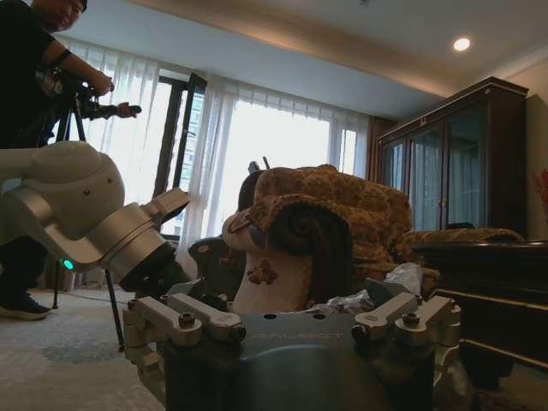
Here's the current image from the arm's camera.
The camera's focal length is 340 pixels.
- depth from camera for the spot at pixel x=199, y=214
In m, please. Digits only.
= 3.52
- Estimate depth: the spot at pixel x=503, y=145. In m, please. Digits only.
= 2.66
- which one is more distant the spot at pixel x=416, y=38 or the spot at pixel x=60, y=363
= spot at pixel x=416, y=38
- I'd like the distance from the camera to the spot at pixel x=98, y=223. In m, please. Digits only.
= 0.34
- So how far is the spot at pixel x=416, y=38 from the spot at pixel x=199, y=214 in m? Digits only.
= 2.65
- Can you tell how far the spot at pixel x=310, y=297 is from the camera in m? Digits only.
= 1.14
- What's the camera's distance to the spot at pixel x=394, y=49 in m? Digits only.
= 3.17
